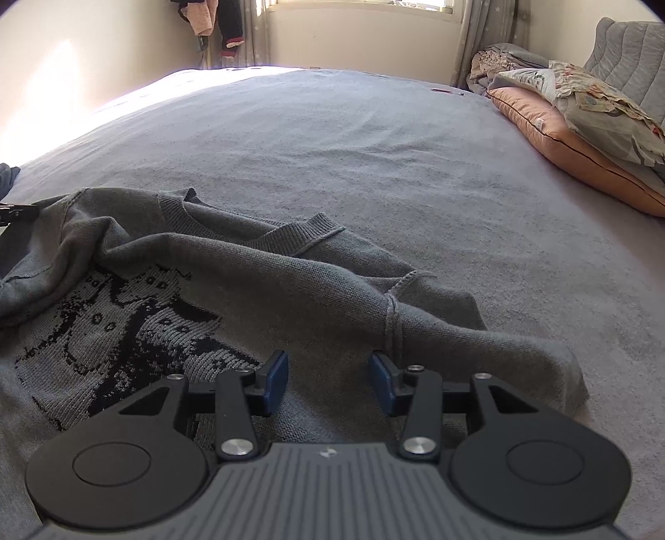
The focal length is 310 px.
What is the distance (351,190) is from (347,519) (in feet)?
1.097

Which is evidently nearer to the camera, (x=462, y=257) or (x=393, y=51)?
(x=462, y=257)

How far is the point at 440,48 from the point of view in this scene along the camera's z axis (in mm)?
1648

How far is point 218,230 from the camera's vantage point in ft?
0.844

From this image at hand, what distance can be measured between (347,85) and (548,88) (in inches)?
25.08

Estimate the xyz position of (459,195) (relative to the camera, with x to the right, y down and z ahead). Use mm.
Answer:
(161, -107, 346)

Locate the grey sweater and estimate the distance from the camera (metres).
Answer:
(233,299), 0.206 metres

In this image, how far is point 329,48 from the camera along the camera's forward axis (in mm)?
1903

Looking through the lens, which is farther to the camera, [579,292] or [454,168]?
[454,168]

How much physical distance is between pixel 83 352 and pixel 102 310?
43 mm

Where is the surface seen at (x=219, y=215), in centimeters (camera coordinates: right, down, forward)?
(-9.6, -5.9, 26.0)

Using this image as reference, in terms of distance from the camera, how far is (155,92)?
1.023 metres

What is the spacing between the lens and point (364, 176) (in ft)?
1.211

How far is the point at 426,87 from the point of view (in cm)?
100.6

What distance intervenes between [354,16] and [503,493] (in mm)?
2610

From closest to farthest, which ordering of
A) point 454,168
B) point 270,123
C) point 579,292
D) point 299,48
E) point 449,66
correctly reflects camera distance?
1. point 579,292
2. point 454,168
3. point 270,123
4. point 449,66
5. point 299,48

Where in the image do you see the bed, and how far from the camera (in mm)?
[374,158], 413 mm

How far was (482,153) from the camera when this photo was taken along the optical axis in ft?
1.542

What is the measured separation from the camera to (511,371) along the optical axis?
13.3cm
